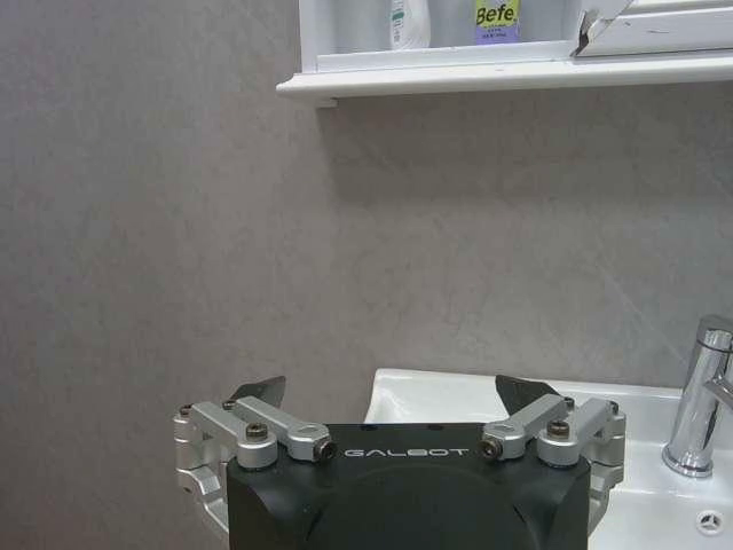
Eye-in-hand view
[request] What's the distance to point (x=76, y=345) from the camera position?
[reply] approximately 759 mm
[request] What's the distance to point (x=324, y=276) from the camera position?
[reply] approximately 639 mm
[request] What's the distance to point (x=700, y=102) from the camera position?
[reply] approximately 493 mm
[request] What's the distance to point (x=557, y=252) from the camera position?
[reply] approximately 567 mm
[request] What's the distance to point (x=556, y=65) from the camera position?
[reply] approximately 411 mm
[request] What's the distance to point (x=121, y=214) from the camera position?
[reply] approximately 677 mm
